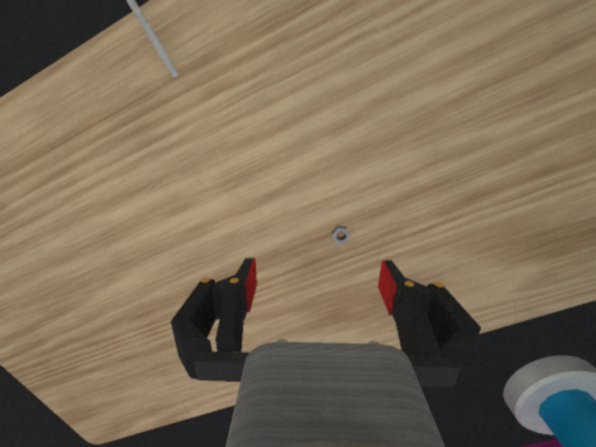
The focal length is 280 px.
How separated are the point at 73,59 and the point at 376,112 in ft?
0.700

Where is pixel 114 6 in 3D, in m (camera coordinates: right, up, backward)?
(-0.119, 0.140, -0.179)

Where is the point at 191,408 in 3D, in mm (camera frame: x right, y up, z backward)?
(-124, -215, -322)

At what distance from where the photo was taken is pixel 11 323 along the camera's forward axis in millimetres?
284

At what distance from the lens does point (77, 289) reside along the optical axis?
26.4 centimetres

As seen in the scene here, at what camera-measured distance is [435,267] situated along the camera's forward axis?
0.791ft

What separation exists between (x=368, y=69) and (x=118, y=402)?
16.81 inches

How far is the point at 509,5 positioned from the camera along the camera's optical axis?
171 millimetres

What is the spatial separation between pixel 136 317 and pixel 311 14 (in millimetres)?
298

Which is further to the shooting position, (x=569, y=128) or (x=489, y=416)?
(x=489, y=416)

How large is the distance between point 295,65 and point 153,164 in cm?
13.0

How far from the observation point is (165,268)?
25.2cm

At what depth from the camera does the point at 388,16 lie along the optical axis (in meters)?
0.175

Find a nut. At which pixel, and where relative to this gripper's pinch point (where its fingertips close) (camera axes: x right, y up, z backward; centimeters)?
[342,238], offset (2.5, 1.9, -5.5)

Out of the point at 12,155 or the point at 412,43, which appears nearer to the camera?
the point at 412,43

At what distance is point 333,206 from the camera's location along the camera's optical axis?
0.224 meters

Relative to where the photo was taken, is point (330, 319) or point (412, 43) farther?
point (330, 319)

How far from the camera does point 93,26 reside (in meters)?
0.184
